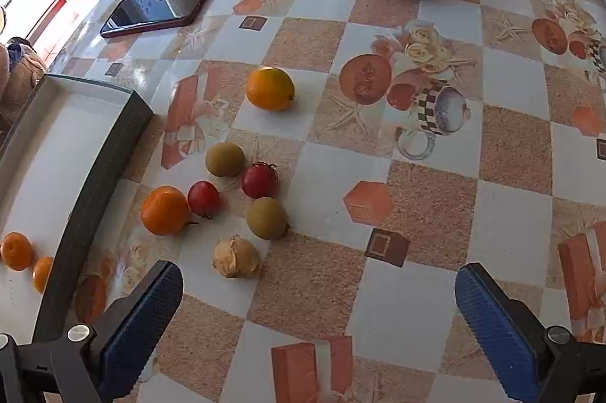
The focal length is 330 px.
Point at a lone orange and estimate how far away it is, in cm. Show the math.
Position in the image: (269, 88)
Opposite edges: (245, 89), (295, 89)
Size in the image = 295 − 245 = 50 px
Actual size ≈ 3.8 cm
Distance from the camera = focal length × actual size / size in the image = 330 × 3.8 / 50 = 25.1 cm
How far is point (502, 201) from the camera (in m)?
0.198
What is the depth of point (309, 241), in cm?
20.9
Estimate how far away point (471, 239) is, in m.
0.193
